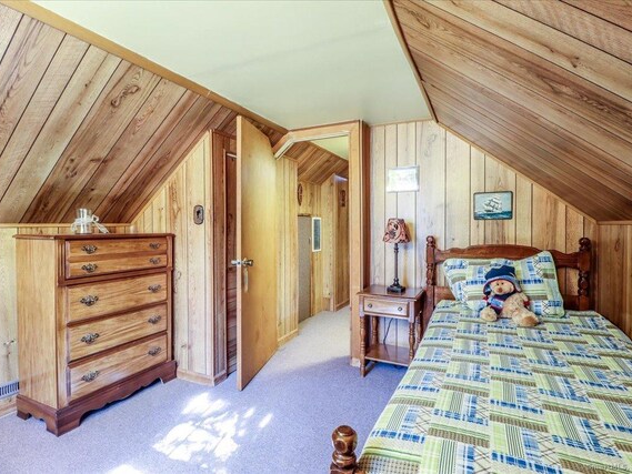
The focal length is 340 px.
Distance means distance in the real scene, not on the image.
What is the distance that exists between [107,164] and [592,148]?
296 centimetres

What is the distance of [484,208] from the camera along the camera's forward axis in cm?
285

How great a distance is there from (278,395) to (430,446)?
6.09 feet

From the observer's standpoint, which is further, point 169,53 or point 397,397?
point 169,53

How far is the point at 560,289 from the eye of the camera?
2655 millimetres

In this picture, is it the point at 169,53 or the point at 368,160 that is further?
the point at 368,160

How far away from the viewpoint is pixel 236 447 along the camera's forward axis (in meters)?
2.00

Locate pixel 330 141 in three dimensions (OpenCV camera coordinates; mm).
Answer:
(172, -1128, 4045)

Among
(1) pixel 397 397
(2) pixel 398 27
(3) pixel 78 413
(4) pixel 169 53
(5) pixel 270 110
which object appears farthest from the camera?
(5) pixel 270 110

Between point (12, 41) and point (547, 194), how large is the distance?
342cm

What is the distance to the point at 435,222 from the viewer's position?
3.04 meters

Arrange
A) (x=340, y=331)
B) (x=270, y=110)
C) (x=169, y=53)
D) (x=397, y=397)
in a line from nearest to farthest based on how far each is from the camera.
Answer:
(x=397, y=397), (x=169, y=53), (x=270, y=110), (x=340, y=331)

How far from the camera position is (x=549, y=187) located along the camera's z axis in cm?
259

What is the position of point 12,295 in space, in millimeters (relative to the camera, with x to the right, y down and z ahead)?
(-2158, 419, 2472)

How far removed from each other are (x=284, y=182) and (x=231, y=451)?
107 inches

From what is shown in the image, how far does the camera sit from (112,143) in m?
2.38

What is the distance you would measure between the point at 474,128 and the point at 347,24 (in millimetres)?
1342

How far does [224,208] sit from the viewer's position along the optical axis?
296cm

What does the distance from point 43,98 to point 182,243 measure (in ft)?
4.62

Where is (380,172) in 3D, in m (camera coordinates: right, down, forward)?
(0.62, -0.61, 3.26)

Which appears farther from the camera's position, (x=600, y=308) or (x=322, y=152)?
(x=322, y=152)

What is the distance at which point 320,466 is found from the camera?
183cm

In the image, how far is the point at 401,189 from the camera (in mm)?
3164
